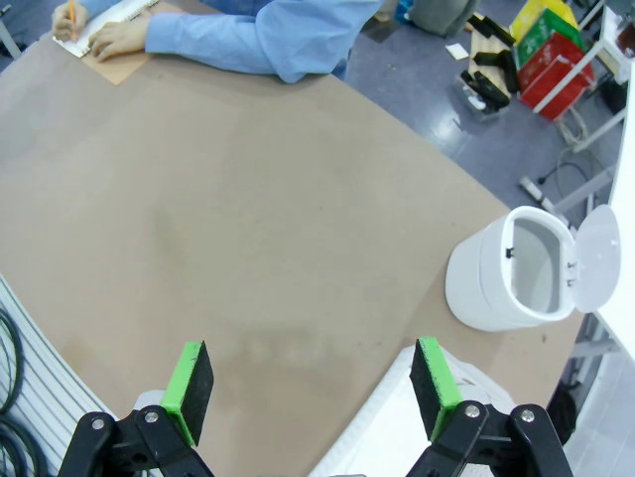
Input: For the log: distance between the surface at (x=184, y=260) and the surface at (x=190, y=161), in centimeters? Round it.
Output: Approx. 15 centimeters.
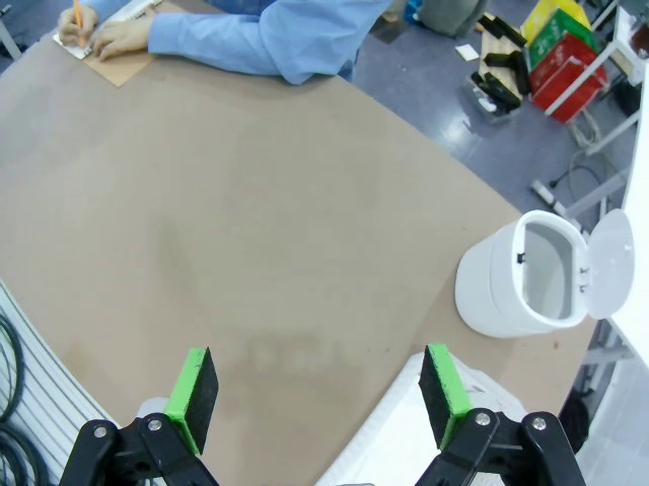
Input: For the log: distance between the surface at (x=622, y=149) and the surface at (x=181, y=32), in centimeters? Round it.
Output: Approx. 279 centimeters.
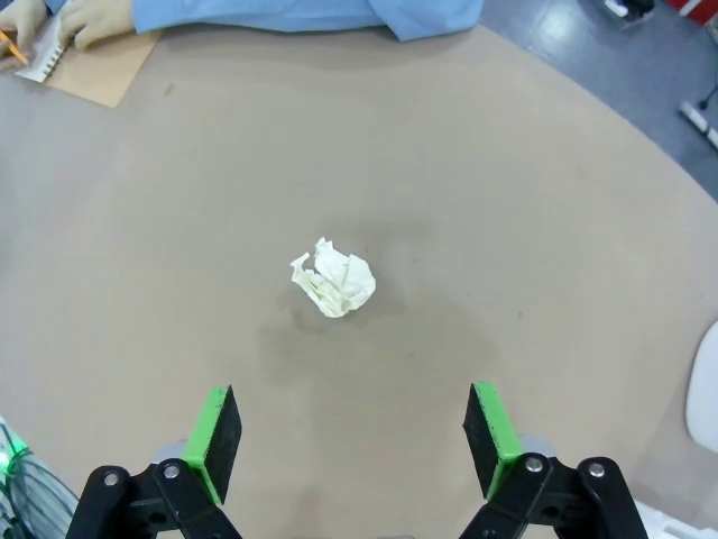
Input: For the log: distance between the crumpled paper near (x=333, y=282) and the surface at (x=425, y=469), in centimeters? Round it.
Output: Approx. 17 centimeters.
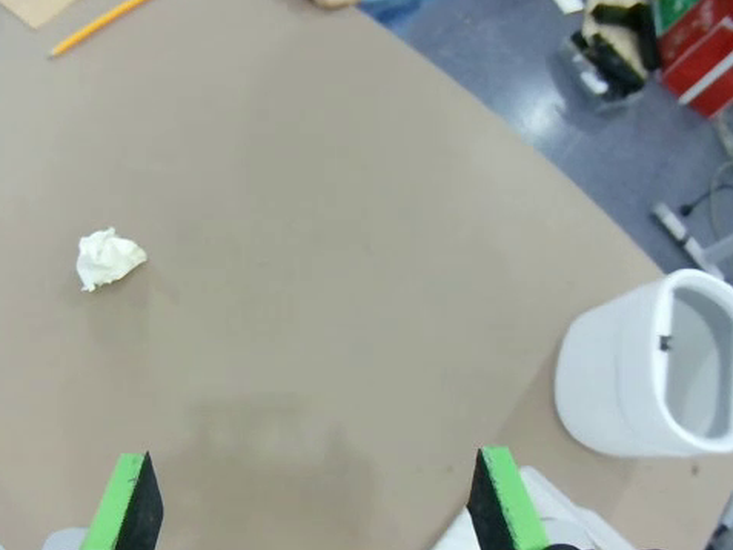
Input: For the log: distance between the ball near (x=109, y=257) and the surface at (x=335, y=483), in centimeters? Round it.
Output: Approx. 25 centimeters.
